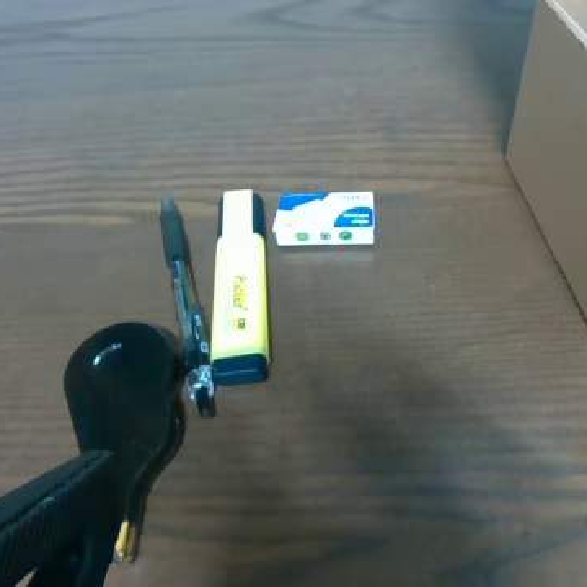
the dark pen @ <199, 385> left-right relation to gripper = Left
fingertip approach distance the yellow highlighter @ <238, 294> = 15.3 cm
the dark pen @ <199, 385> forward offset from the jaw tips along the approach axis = 11.4 cm
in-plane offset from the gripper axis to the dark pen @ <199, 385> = 6.8 cm left, then 6.2 cm down
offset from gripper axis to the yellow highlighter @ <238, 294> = 5.7 cm left, then 3.8 cm down
